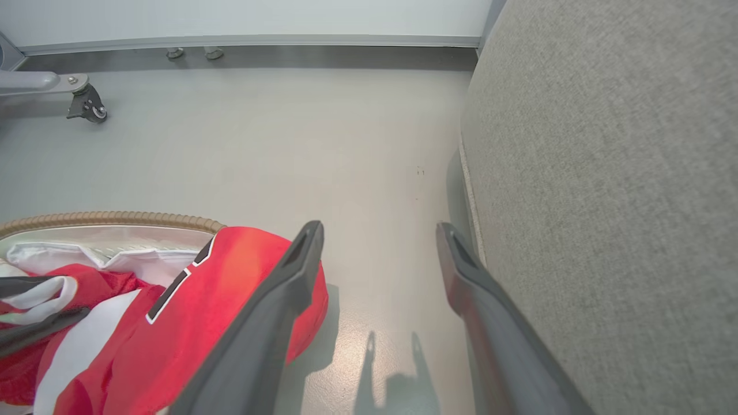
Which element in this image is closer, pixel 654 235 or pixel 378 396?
pixel 654 235

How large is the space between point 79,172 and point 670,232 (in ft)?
2.303

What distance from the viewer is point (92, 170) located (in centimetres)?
45.8

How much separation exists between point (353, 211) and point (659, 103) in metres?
0.339

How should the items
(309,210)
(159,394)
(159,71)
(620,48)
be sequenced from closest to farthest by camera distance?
(620,48) → (159,394) → (309,210) → (159,71)

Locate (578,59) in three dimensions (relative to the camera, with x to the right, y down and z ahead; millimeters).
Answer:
(113, -79, 147)

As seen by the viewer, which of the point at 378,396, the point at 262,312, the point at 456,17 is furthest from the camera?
the point at 456,17

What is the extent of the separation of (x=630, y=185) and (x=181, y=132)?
0.595 metres

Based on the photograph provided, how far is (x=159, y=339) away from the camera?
0.616 feet

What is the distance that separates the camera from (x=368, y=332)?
0.332 meters

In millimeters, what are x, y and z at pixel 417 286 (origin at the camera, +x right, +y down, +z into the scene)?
(63, 102, 359)

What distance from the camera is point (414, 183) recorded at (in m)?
0.436

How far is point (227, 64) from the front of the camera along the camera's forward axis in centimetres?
59.3

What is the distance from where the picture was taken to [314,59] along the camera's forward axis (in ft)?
1.952

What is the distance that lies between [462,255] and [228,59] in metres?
0.694

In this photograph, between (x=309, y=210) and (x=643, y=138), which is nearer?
(x=643, y=138)

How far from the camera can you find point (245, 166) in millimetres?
457

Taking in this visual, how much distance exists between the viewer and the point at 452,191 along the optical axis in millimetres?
427

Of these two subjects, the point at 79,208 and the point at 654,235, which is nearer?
the point at 654,235

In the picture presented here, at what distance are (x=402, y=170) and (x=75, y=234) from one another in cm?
39.4

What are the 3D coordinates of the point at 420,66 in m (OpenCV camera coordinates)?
(0.107, -0.287, 0.576)

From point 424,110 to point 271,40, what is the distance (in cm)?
31.2

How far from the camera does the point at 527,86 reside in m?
0.187
